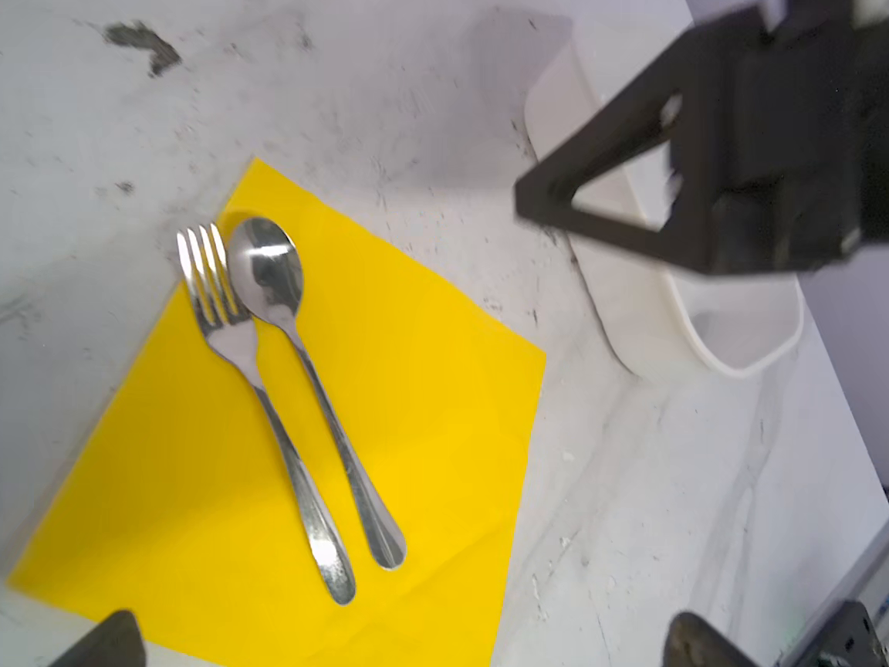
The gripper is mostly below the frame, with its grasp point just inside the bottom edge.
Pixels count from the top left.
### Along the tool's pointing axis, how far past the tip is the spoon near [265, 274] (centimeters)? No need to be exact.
17 cm.

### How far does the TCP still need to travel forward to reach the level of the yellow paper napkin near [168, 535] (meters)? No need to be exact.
0.09 m.

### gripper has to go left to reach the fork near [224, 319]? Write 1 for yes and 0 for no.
1

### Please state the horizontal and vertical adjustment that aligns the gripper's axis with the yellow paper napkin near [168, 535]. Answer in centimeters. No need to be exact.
9 cm to the left, 6 cm down.

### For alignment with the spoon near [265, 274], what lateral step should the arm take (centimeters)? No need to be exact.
6 cm to the left.

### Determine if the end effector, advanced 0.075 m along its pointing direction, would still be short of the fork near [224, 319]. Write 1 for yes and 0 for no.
1

